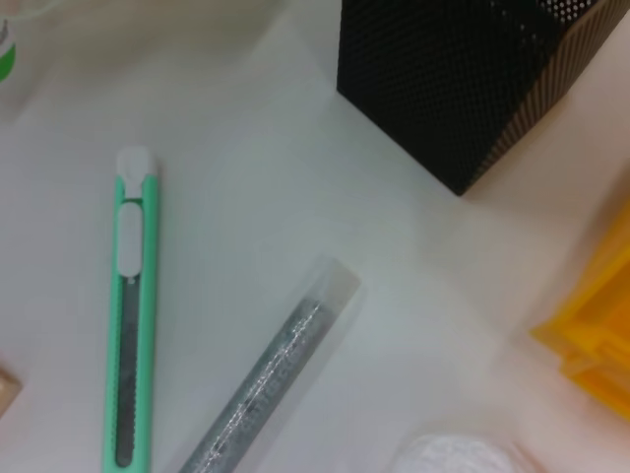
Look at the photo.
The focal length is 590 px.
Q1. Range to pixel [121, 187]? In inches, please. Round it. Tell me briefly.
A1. Pixel [121, 187] appears at a camera distance of 9 in.

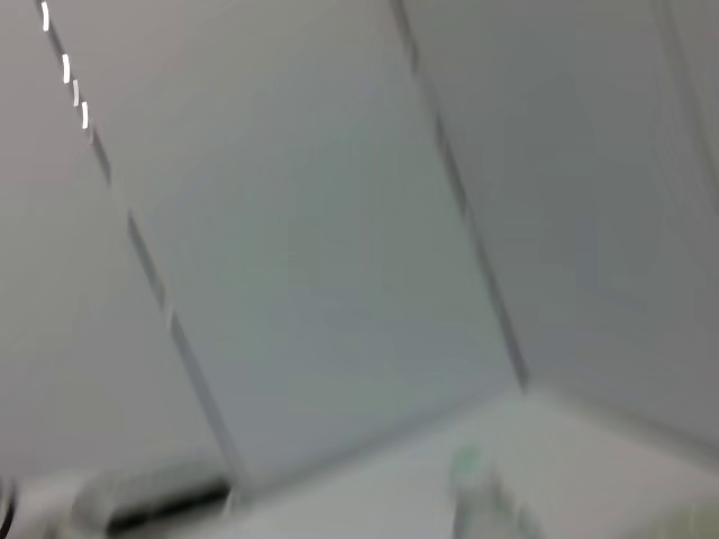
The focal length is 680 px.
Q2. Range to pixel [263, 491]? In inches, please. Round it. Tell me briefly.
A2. Pixel [263, 491] appears at a camera distance of 32 in.

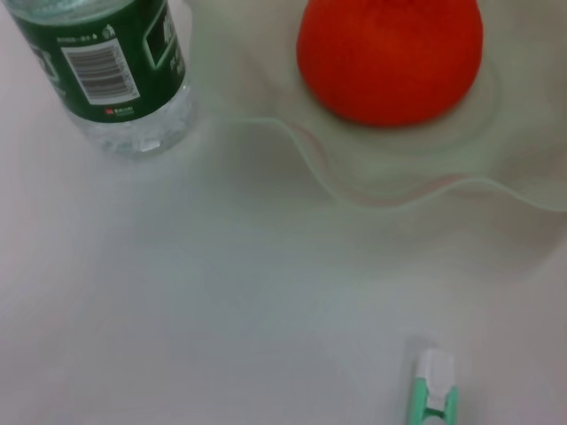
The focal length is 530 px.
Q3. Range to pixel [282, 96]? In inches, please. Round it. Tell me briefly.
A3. Pixel [282, 96] appears at a camera distance of 11 in.

